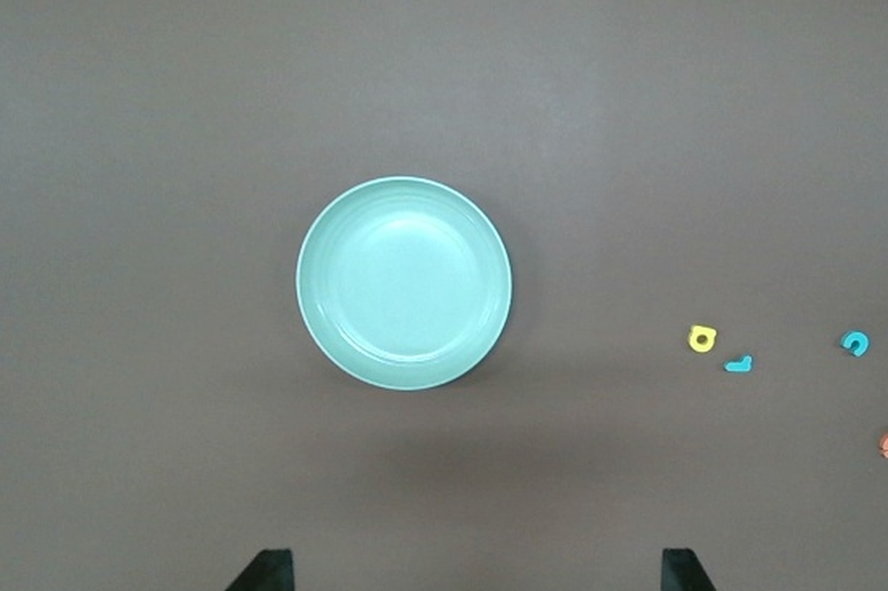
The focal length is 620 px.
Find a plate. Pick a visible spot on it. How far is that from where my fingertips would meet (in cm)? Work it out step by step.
Where the fingertips would meet: pixel (479, 561), depth: about 16.4 cm
Plate: pixel (405, 280), depth: about 59.1 cm
Forward = object depth - fingertip depth = 59.1 - 16.4 = 42.7 cm
Right of the fingertips: about -9.7 cm
Down from the fingertips: about -10.6 cm
Straight-line distance = sqrt(forward^2 + right^2 + down^2) = sqrt(42.7^2 + (-9.7)^2 + (-10.6)^2) = 45.1 cm
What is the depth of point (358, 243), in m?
0.584
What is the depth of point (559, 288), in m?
0.605
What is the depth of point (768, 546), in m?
0.658
